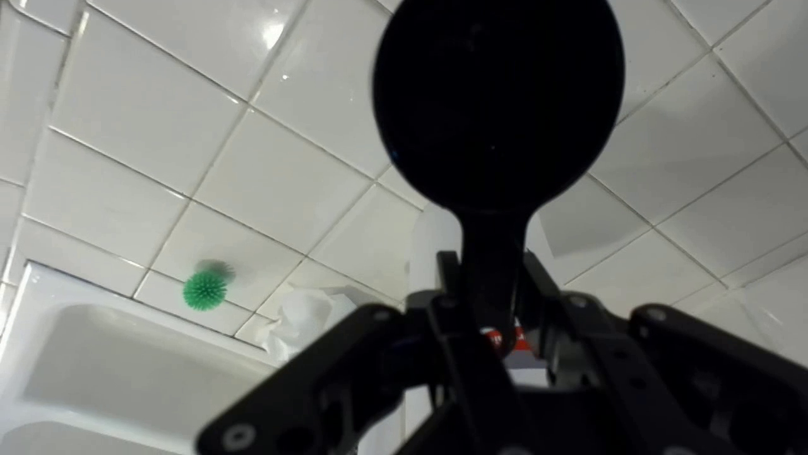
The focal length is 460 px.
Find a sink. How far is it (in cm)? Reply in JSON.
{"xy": [127, 354], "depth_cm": 67.0}
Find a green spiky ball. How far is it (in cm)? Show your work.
Pixel: (206, 291)
Edges: (204, 270), (204, 310)
Size in the image = 310 - 270 = 40 px
Real size: about 3.7 cm
Distance from the camera = focal length * real size / size in the image = 460 * 3.7 / 40 = 42.5 cm
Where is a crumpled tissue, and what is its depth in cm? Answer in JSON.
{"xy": [305, 316], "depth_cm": 45.7}
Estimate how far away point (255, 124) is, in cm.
34.4
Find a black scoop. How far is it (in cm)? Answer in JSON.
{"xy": [499, 107], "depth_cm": 15.4}
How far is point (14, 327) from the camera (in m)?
0.51
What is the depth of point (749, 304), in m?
0.45
